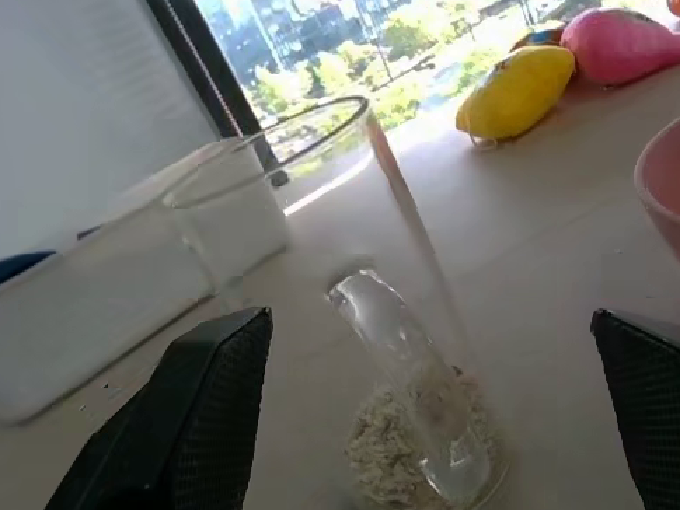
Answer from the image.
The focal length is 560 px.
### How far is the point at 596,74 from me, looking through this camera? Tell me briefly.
The point at 596,74 appears at a camera distance of 473 mm.

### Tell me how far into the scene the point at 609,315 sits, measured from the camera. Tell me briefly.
The point at 609,315 is at a depth of 95 mm.

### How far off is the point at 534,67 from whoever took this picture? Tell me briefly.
The depth of the point at 534,67 is 459 mm.

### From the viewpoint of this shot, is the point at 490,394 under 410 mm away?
yes

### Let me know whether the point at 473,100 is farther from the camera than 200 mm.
yes

